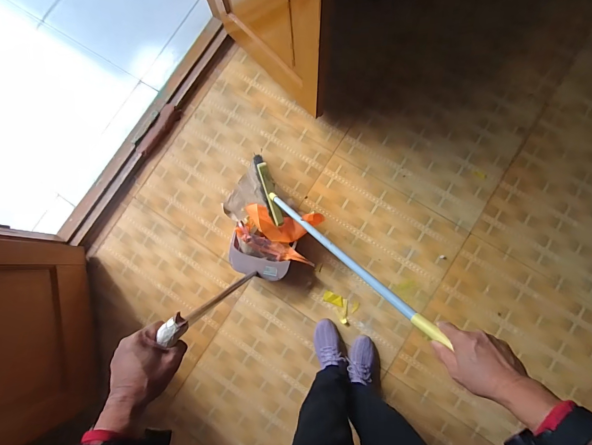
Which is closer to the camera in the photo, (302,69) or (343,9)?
(302,69)

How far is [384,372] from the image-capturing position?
1207 mm

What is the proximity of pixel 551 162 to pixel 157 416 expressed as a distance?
6.149ft

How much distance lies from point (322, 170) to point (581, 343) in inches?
45.77

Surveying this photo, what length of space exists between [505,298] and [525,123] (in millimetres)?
712

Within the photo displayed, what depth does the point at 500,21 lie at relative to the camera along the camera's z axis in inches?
55.90

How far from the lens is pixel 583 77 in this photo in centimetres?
136.2

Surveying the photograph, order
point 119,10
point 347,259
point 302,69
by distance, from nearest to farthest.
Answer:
point 347,259, point 302,69, point 119,10

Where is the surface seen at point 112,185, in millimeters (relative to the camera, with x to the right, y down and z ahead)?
(-809, -161, 1343)

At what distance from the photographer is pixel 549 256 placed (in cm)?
124.2

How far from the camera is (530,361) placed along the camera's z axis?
48.14 inches

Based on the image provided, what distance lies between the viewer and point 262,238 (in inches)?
45.04

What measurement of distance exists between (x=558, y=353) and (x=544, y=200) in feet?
1.90

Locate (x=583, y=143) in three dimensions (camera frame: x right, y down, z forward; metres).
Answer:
(1.160, -0.320, 1.309)

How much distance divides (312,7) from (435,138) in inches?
30.89

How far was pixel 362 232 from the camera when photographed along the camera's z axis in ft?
4.18

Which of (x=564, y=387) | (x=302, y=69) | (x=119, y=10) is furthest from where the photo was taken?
(x=119, y=10)

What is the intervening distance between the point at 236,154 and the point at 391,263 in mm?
785

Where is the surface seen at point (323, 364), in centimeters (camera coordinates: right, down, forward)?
(9.7, 51.2, 113.0)

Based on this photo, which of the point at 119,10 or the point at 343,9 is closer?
the point at 343,9

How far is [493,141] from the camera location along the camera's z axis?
1.30 m

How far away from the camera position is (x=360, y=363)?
113.8 centimetres

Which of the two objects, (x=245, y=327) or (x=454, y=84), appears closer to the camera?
(x=245, y=327)
